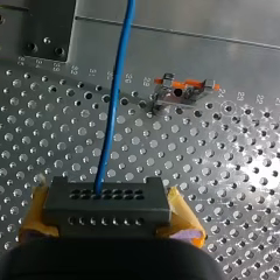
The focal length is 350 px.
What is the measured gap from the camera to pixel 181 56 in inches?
15.21

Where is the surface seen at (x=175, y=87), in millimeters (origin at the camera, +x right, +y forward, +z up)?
(22, 228, 34)

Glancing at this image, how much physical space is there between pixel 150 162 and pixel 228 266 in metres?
0.140

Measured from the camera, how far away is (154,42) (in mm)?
385

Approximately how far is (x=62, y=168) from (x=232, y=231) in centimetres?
19.8

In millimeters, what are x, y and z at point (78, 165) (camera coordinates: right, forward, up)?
(-67, 382, -28)

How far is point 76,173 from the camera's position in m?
0.381

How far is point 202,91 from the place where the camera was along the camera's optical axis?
0.228 m

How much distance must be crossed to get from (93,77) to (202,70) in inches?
4.58

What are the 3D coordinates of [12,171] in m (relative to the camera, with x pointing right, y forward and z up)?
(-0.142, 0.378, -0.036)

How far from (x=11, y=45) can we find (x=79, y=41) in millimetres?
76

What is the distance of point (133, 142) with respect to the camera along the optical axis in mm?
386

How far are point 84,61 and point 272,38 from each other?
199 millimetres

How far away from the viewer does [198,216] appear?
15.29 inches

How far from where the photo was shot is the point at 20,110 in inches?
14.90

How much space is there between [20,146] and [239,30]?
266 millimetres

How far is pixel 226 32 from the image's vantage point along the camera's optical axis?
38.8cm

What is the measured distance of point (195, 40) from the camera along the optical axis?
38.7 centimetres
